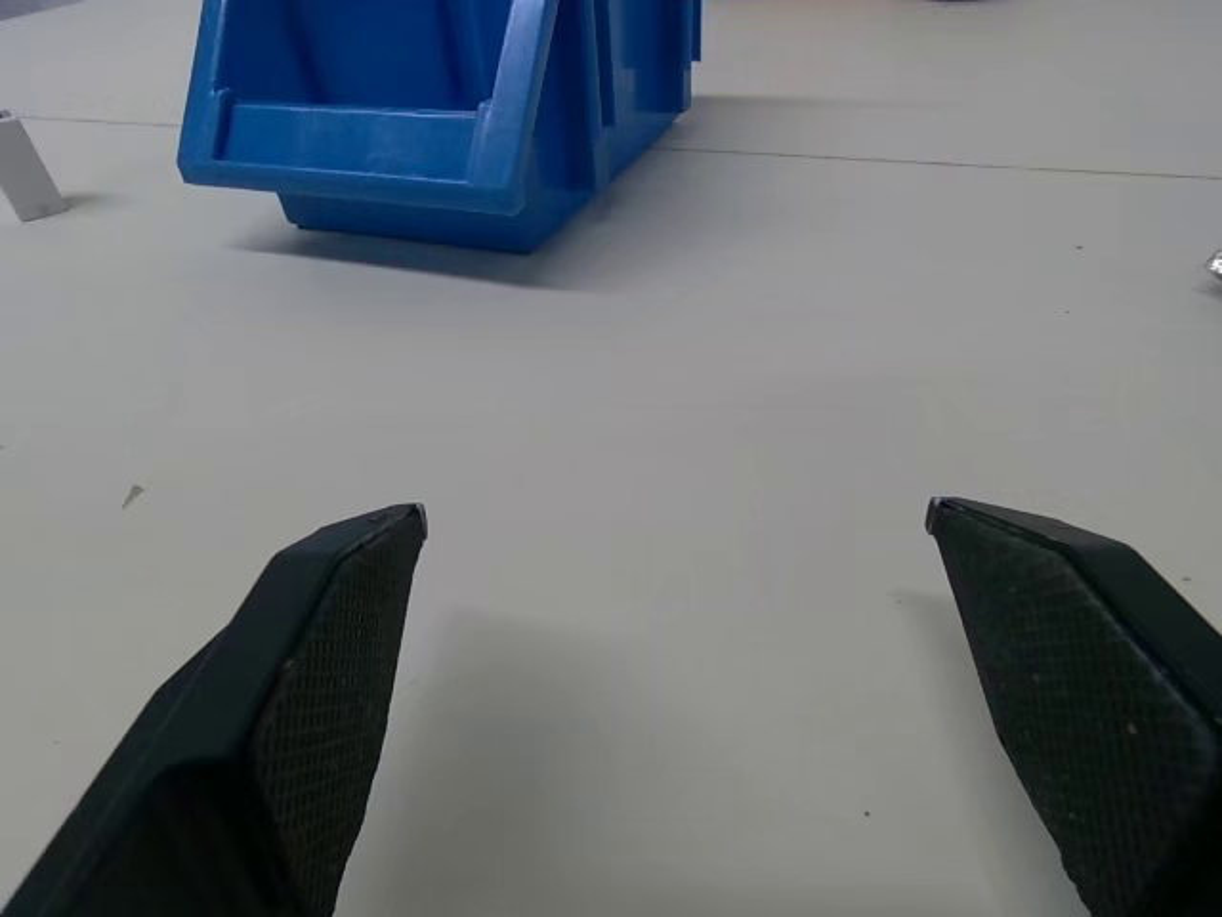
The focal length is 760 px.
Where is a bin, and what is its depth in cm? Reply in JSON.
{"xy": [440, 146], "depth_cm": 19.5}
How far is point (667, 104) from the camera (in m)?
0.28
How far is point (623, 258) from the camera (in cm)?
21.8
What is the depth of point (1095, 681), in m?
0.07
